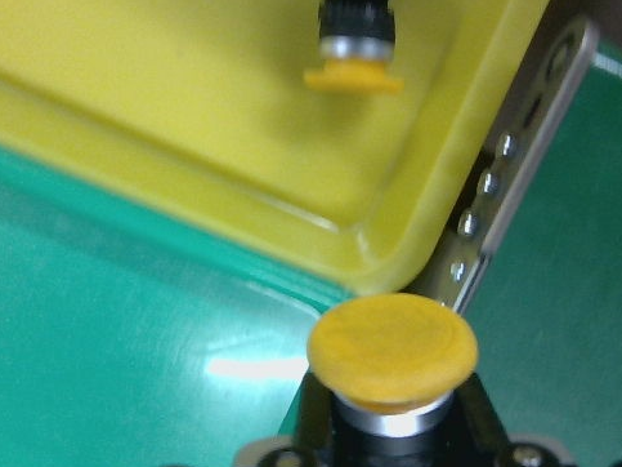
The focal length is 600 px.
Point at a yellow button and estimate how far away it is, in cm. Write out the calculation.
Position in the image: (392, 354)
Opposite edges: (309, 363), (475, 342)
Size in pixels = sqrt((475 - 309)^2 + (363 - 342)^2) = 167 px
Physical size ≈ 3.8 cm
Depth = focal length * physical size / size in pixels = 600 * 3.8 / 167 = 13.7 cm
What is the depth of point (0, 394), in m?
0.260
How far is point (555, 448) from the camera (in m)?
0.118
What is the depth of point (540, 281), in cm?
20.2
